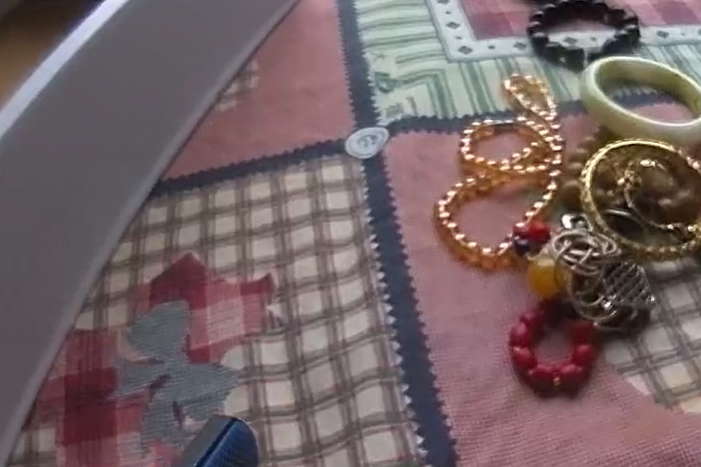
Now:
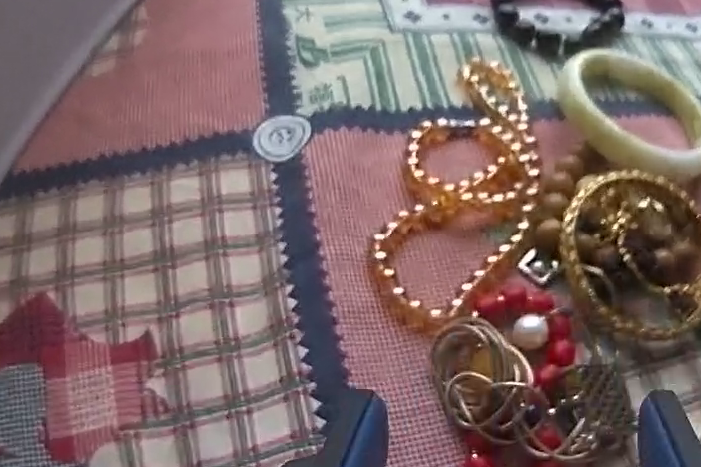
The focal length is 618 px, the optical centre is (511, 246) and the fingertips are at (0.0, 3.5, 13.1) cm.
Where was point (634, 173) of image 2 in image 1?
[637, 140]
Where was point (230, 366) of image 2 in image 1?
[329, 291]
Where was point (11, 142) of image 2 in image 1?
[158, 160]
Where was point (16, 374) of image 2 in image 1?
[167, 308]
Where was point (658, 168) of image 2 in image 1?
[658, 136]
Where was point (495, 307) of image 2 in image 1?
[526, 240]
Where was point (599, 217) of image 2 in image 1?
[612, 176]
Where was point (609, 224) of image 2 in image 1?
[618, 179]
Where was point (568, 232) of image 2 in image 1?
[585, 188]
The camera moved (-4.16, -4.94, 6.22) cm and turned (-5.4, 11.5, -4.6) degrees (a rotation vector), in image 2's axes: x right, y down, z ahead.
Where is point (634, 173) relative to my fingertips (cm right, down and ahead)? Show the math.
Same point in image 1: (637, 140)
Lens distortion: small
Corrected for the turn = (637, 140) rotated by (5.4, -11.5, 4.6) degrees = (523, 87)
Disparity in x = 523 − 634 = -111 px
Pixels from centre = 523 − 511 = 12 px
Depth = (focal length × move right − pixels from centre × move ahead) ÷ disparity = (618 × (-4.16) − 12 × 6.22) ÷ (-111) = (-2570.88 − 74.64) ÷ (-111) = -2645.52 ÷ (-111) = 23.8 cm
Right of the camera = (x − centre x) × depth ÷ focal length = (634 − 511) × 23.8 ÷ 618 = 4.7 cm
Down from the camera = (y − centre y) × depth ÷ focal length = (173 − 246) × 23.8 ÷ 618 = -2.8 cm
Offset = (right, down, depth) − fingertips = (4.7, -2.8, 23.8) − (0.0, 3.5, 13.1) = (4.7, -6.3, 10.7) cm
Would closing now pinch that exact spot? no
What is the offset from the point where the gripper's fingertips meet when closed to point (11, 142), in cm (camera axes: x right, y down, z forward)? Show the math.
Same point in image 1: (158, 160)
Lens distortion: noticeable, but triangulation still works here
Corrected for the turn = (158, 160) rotated by (5.4, -11.5, 4.6) degrees = (-29, 42)
Disparity in y = 42 − 142 = -100 px
Pixels from centre = 42 − 246 = -204 px
Depth = (focal length × move down − pixels from centre × move ahead) ÷ disparity = (618 × (-4.94) − (-204) × 6.22) ÷ (-100) = (-3052.92 − (-1268.88)) ÷ (-100) = -1784.04 ÷ (-100) = 17.8 cm
Right of the camera ≈ -19.4 cm
Down from the camera ≈ -4.0 cm
Offset = (right, down, depth) − fingertips = (-19.4, -4.0, 17.8) − (0.0, 3.5, 13.1) = (-19.4, -7.5, 4.7) cm
Would closing now pinch that exact spot? no
